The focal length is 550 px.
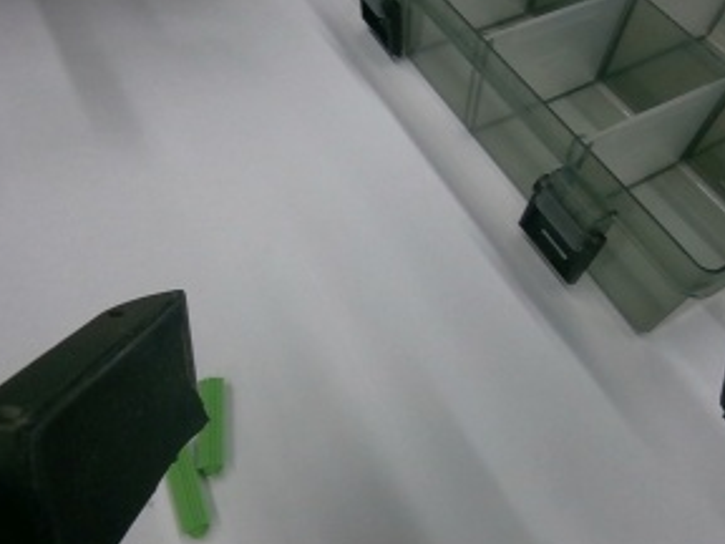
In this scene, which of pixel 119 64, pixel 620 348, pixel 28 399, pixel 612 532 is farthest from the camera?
pixel 119 64

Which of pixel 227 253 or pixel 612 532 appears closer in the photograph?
pixel 612 532

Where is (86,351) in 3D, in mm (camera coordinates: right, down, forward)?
(-34, 10, 72)

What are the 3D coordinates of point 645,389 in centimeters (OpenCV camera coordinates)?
(8.3, 3.5, 15.3)

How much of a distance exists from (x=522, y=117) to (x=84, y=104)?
163 millimetres

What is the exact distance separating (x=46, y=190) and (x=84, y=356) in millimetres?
151

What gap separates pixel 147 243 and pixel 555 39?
0.153m

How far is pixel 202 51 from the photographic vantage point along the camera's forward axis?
229mm

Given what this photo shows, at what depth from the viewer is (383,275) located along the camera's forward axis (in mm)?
175

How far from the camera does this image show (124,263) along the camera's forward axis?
0.593ft

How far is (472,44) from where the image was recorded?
172 millimetres

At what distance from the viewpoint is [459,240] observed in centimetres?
18.1

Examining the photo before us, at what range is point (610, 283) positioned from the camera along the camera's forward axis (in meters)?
0.161

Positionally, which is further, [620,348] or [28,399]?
[620,348]

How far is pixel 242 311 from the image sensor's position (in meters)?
0.171

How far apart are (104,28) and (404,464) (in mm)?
213

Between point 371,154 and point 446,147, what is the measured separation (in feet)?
0.092

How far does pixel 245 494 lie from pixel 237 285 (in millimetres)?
62

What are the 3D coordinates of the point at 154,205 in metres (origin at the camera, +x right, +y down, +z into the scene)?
(-0.070, -0.023, 0.192)

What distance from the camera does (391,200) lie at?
190 mm

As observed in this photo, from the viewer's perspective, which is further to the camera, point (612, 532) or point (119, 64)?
point (119, 64)

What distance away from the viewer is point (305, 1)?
0.245 m

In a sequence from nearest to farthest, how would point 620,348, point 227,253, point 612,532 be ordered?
point 612,532
point 620,348
point 227,253
